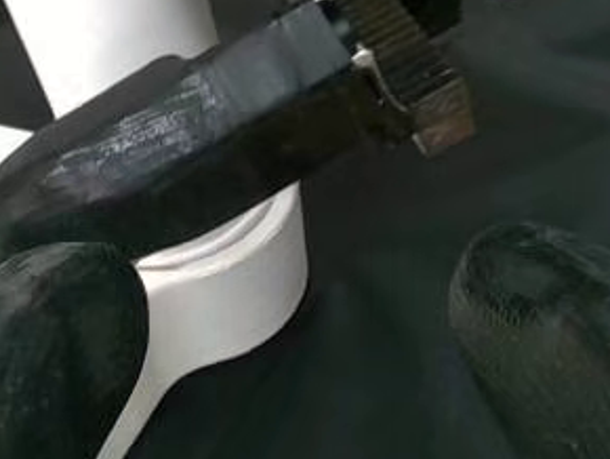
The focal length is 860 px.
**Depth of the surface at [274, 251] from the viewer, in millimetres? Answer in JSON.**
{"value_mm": 200}

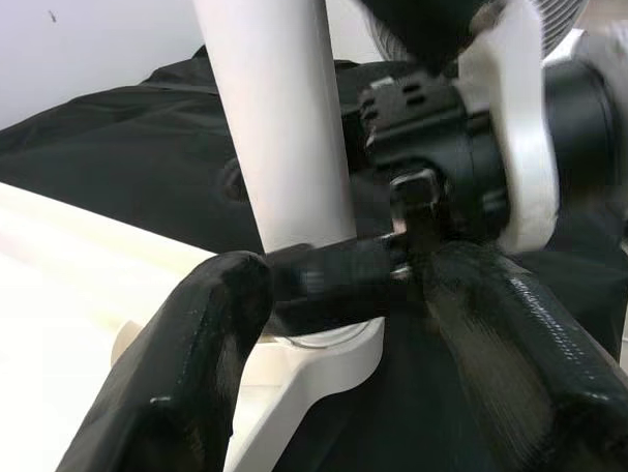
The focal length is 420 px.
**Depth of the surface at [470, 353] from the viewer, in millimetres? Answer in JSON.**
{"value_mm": 75}

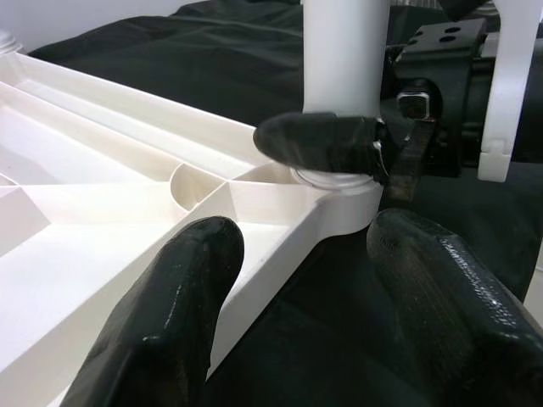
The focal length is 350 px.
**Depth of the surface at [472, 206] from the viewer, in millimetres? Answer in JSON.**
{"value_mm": 227}

